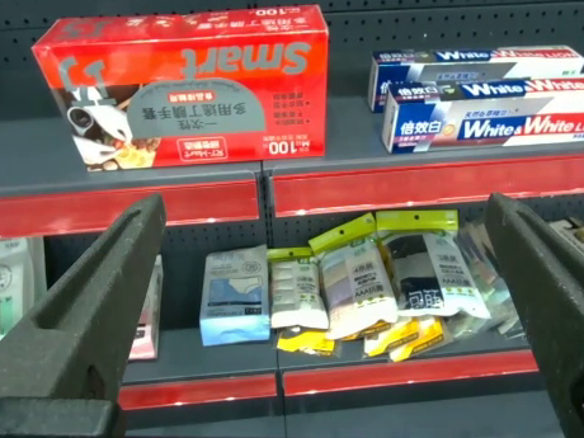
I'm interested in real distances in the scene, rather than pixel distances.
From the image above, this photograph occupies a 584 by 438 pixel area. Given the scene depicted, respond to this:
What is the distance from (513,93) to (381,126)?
13.1 centimetres

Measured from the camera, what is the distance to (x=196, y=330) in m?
0.752

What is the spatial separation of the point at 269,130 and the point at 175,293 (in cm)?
51.7

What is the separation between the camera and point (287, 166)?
0.402 m

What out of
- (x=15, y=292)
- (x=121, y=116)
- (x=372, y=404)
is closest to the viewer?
(x=121, y=116)

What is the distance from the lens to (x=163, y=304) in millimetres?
791

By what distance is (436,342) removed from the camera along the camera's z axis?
0.702 m

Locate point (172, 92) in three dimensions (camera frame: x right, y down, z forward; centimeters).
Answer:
(-10.2, -10.9, 35.7)

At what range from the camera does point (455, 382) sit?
2.730 ft

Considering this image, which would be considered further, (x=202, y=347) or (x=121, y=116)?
(x=202, y=347)

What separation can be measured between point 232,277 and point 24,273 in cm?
35.7

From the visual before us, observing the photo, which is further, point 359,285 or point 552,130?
point 359,285

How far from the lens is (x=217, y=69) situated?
347 millimetres

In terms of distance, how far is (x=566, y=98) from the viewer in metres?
0.404

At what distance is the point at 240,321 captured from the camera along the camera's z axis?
72.0cm

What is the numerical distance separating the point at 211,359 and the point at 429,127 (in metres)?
0.527

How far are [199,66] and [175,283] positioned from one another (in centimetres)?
56.4

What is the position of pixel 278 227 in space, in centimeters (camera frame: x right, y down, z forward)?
(-2.4, 1.8, 83.2)

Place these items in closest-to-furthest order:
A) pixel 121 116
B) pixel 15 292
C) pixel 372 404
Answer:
pixel 121 116, pixel 15 292, pixel 372 404

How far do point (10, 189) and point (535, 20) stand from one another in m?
0.724

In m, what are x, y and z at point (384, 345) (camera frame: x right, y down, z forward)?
(0.160, 0.219, 0.710)

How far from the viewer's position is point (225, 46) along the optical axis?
336 mm
